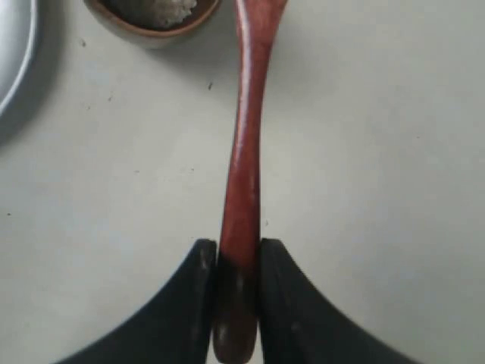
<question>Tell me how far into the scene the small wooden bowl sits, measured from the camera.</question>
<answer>6.7 inches</answer>
